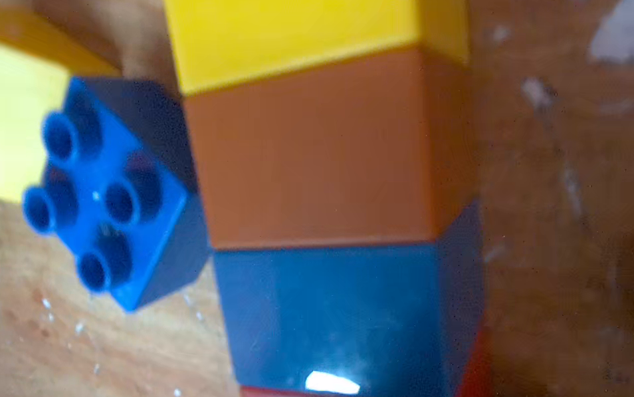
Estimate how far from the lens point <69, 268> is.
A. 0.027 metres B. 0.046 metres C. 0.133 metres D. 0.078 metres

C

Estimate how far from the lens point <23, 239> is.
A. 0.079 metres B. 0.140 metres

B

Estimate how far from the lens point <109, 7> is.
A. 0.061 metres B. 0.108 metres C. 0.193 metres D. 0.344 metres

B

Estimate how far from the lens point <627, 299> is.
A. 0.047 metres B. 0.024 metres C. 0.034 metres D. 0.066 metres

D

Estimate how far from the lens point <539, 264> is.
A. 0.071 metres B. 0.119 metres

A

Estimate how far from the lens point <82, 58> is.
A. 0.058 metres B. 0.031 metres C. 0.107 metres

C

